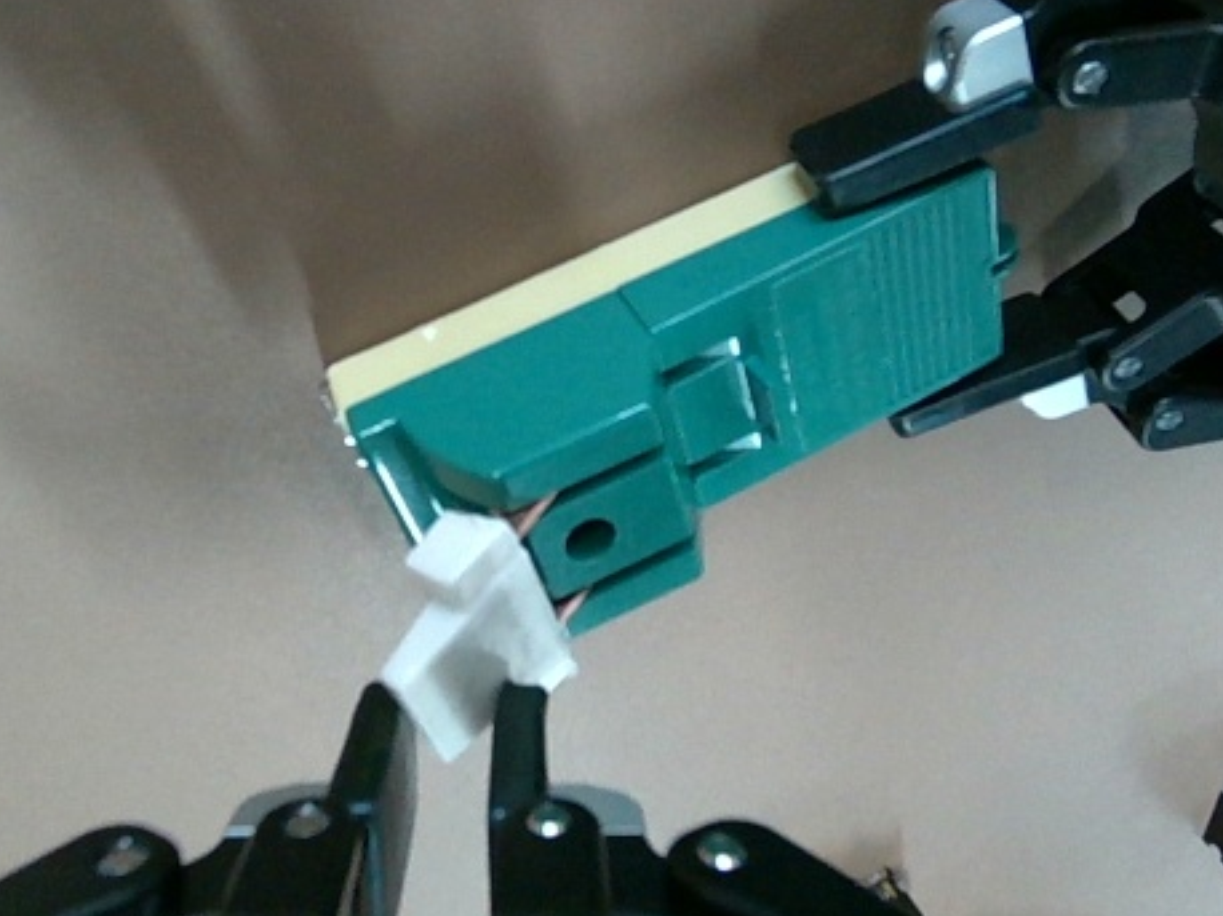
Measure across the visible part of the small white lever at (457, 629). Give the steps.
Real size ≈ 2.7 cm
Endpoints: (385, 682), (537, 573)
Size in the image = √((537 - 385)² + (682 - 573)²) = 187 px
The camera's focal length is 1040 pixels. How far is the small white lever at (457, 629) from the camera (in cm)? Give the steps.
Distance = focal length · real size / size in the image = 1040 · 2.7 / 187 = 15.0 cm
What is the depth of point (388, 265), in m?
0.183
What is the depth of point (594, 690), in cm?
25.7
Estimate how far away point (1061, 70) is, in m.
0.167
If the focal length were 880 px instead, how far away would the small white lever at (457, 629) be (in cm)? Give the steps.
Distance = focal length · real size / size in the image = 880 · 2.7 / 187 = 12.7 cm
